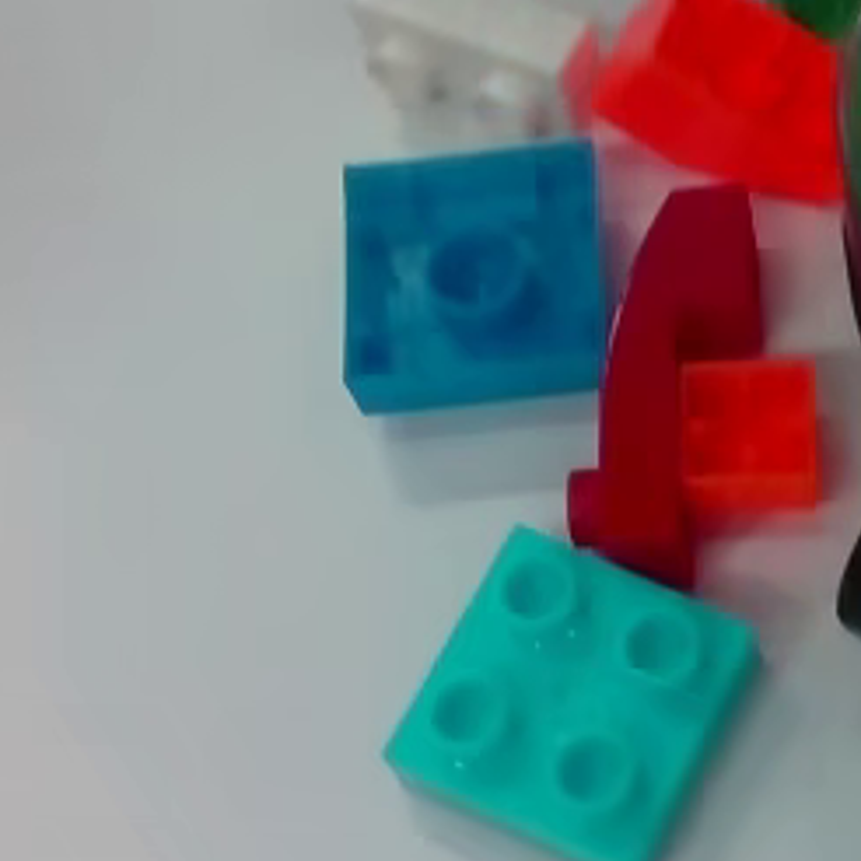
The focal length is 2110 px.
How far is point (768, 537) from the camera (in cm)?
25.0
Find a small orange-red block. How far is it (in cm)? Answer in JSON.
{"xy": [750, 435], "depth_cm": 24.5}
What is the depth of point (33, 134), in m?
0.288
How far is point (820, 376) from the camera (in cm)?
26.0
